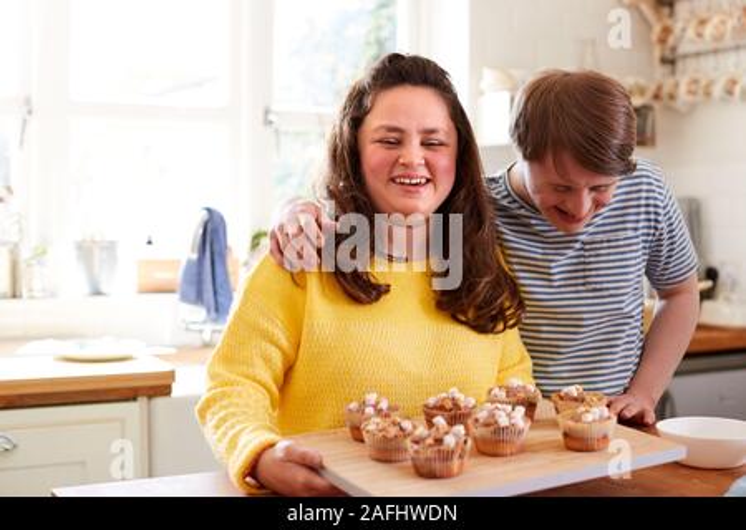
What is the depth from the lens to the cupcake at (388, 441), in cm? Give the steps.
Opposite edges: (362, 431), (414, 431)
Actual size across the line of sight ≈ 6.6 cm
Size in pixels = 414 - 362 = 52 px
Focal length ≈ 930 px
Distance = focal length * actual size / size in pixels = 930 * 6.6 / 52 = 118.0 cm
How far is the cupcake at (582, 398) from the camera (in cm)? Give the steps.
Opposite edges: (553, 404), (604, 394)
Actual size across the line of sight ≈ 7.7 cm
Size in pixels = sqrt((604 - 553)^2 + (404 - 394)^2) = 52 px
Distance = focal length * actual size / size in pixels = 930 * 7.7 / 52 = 137.7 cm
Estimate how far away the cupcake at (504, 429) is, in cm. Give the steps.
Opposite edges: (471, 427), (529, 427)
Actual size across the line of sight ≈ 7.5 cm
Size in pixels = 529 - 471 = 58 px
Distance = focal length * actual size / size in pixels = 930 * 7.5 / 58 = 120.3 cm
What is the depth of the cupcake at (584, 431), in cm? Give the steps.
Opposite edges: (558, 423), (616, 423)
Actual size across the line of sight ≈ 7.6 cm
Size in pixels = 616 - 558 = 58 px
Distance = focal length * actual size / size in pixels = 930 * 7.6 / 58 = 121.9 cm
